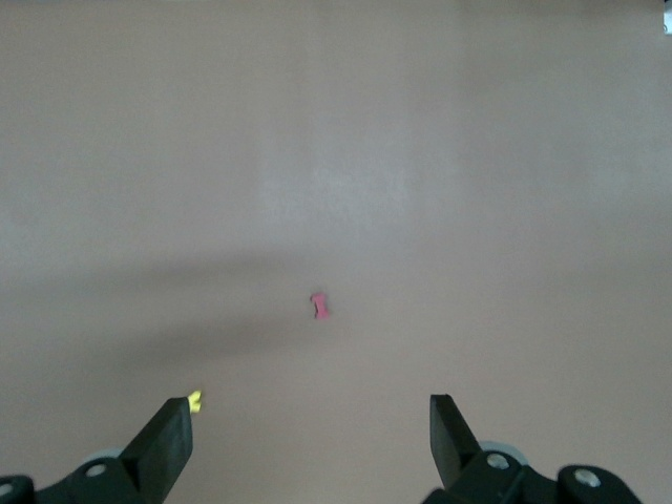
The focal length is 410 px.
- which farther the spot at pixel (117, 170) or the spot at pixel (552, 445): The spot at pixel (552, 445)
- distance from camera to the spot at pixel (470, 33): 0.533 m
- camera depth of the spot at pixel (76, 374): 0.497 m
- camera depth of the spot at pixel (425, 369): 0.553 m
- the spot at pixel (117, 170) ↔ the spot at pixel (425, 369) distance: 0.470 m
